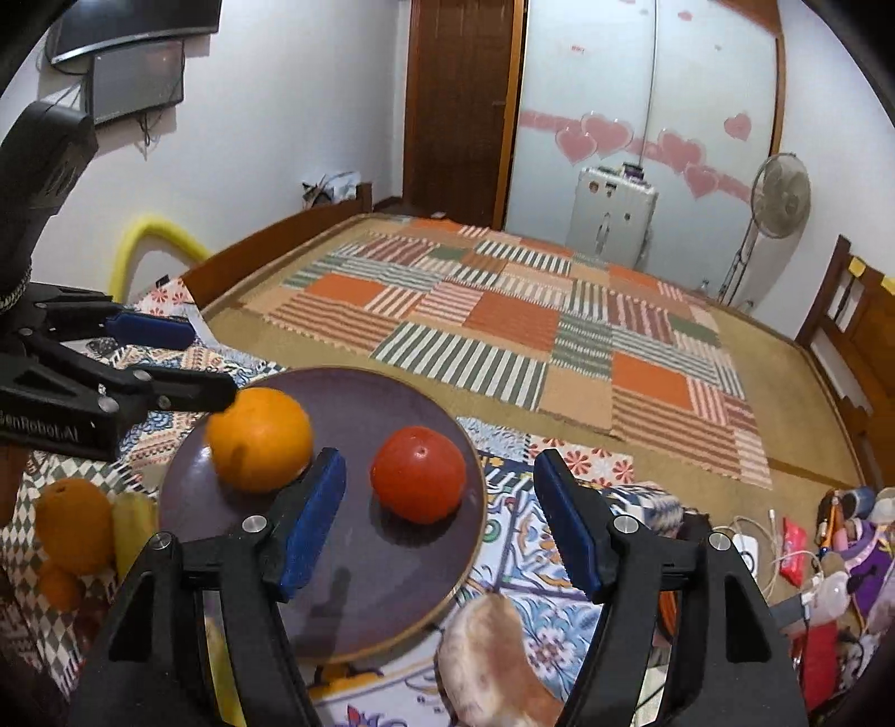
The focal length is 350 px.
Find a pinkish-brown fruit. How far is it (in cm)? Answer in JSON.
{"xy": [492, 660], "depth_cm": 11.1}
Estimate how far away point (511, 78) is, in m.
1.288
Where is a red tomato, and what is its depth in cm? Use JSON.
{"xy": [418, 474], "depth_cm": 15.4}
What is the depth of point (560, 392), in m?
0.546
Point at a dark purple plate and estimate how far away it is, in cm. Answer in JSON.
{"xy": [364, 587], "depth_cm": 14.3}
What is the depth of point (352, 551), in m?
0.159
